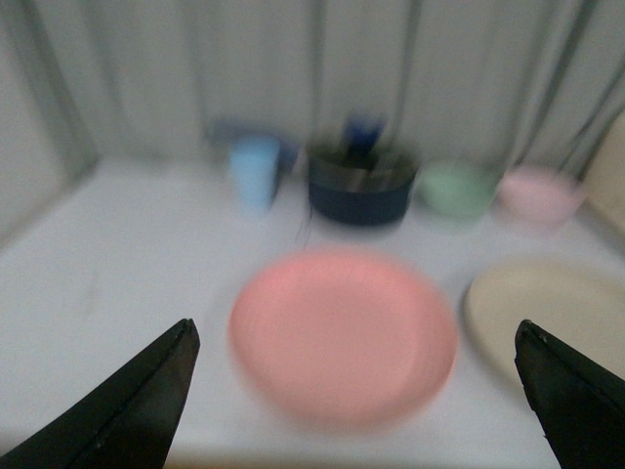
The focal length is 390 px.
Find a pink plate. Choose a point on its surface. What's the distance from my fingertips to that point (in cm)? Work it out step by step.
Where the fingertips would meet: pixel (346, 322), depth ~ 10.2 cm
Pink plate: pixel (342, 334), depth ~ 39.8 cm
Forward = object depth - fingertip depth = 39.8 - 10.2 = 29.6 cm
Right of the fingertips ~ 2.2 cm
Down from the fingertips ~ 7.5 cm
Straight-line distance = sqrt(forward**2 + right**2 + down**2) = sqrt(29.6**2 + 2.2**2 + 7.5**2) = 30.6 cm
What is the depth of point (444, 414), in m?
0.33
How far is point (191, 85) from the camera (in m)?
0.60
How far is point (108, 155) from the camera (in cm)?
71.3
